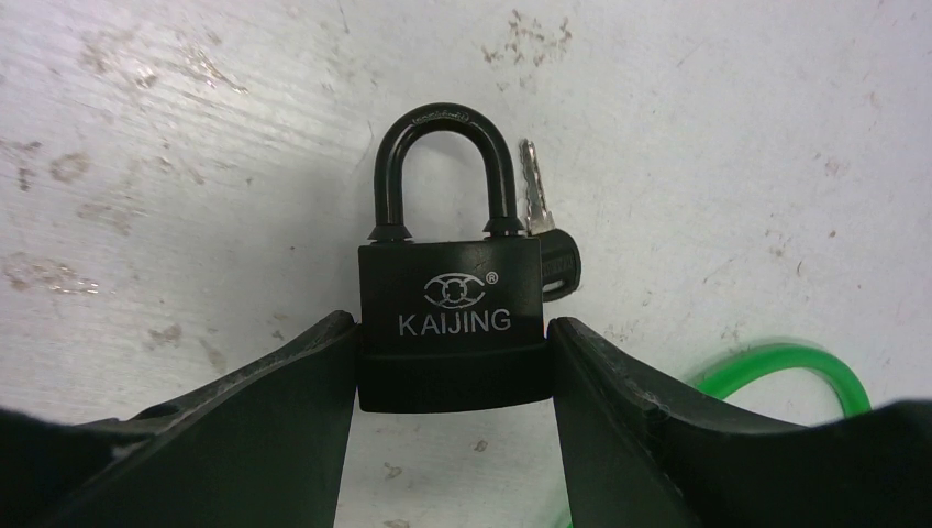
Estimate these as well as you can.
How wide is the black padlock seen at 451,358, so I know how far to open the claw, in centimetres?
=> 5.0 centimeters
The black padlock seen at 451,358, length end to end, in centimetres?
=> 8.8 centimeters
Is it the black padlock seen at 451,358 or the small key seen at 561,264 that's closer to the camera?
=> the black padlock
